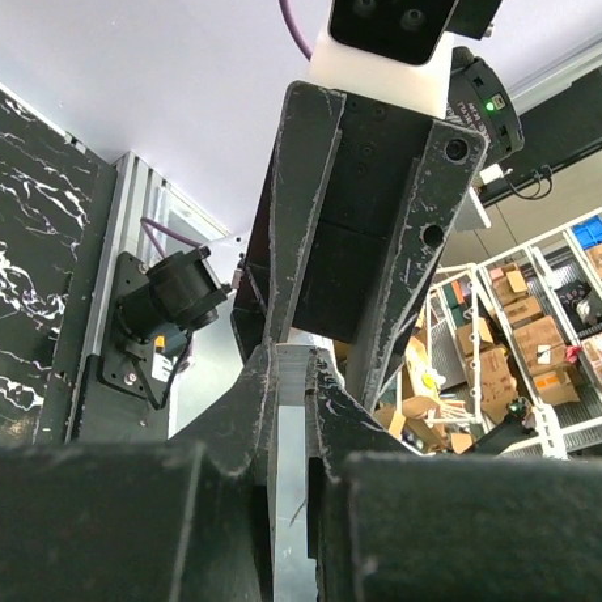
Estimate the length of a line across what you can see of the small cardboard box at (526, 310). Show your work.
Actual size ≈ 23.7 cm
Opposite edges: (508, 318), (539, 305)
Size in the image = √((539 - 508)² + (318 - 305)²) = 34 px
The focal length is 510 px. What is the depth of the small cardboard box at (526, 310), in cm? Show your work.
Depth = focal length × actual size / size in the image = 510 × 23.7 / 34 = 355.5 cm
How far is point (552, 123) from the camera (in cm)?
89.5
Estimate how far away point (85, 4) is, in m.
0.632
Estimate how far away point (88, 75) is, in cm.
70.4
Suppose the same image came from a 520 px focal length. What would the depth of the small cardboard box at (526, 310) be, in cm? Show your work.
Depth = focal length × actual size / size in the image = 520 × 23.7 / 34 = 362.5 cm
